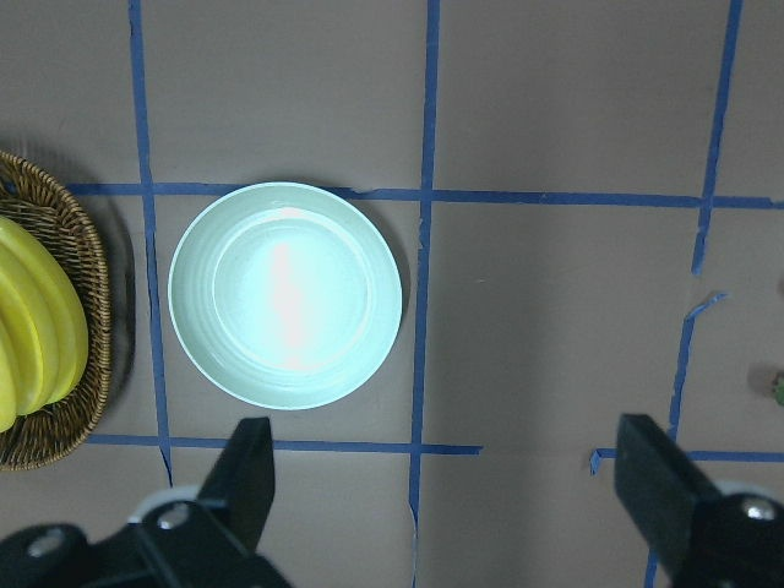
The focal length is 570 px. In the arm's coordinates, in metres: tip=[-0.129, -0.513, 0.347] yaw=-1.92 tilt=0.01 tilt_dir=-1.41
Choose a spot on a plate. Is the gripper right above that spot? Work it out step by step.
Plate: pixel (287, 297)
Where the gripper would land: (420, 257)
Gap right in the picture ≈ -0.116 m
Gap up in the picture ≈ -0.032 m
Picture right, in the arm's axes = (cos(yaw), sin(yaw)) = (cos(-1.92), sin(-1.92)) = (-0.342, -0.940)
Picture up, in the arm's axes = (-sin(yaw), cos(yaw)) = (0.940, -0.342)
Move = gap right × picture right + gap up × picture up = -0.116 × (-0.342, -0.940) + (-0.032) × (0.940, -0.342) = (0.010, 0.120) m
Target = tip + move = (-0.129, -0.513) + (0.010, 0.120) = (-0.119, -0.393) m
Length of the move = √(0.010² + 0.120²) = 0.120 m
Lined up (within 0.02 m)? 0.120 ≥ 0.02, so no
